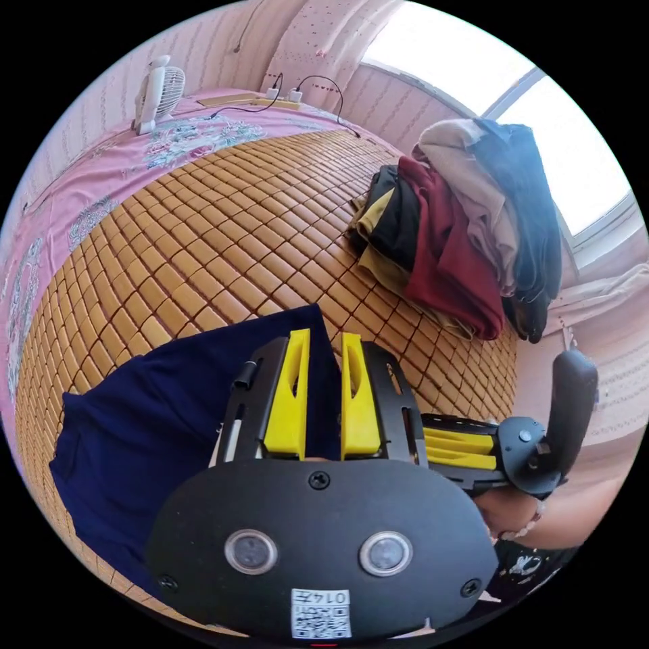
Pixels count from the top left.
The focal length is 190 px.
Q: What is the true 3D distance from the spot at pixel (x=228, y=248) to the spot at pixel (x=397, y=288)? I need it in meters.
A: 0.246 m
Q: Camera distance of the spot at pixel (x=397, y=288)? I need it in meters.
A: 0.272 m
Q: Tell me the distance from the viewpoint to the spot at pixel (x=228, y=248). I need it in meters.
A: 0.217 m
Q: Tell me the distance between the camera and the spot at pixel (x=424, y=357). I need it in meters.
A: 0.269 m
Q: how far is it the spot at pixel (x=174, y=323) to the spot at pixel (x=220, y=183)
I need it in meters.
A: 0.256 m
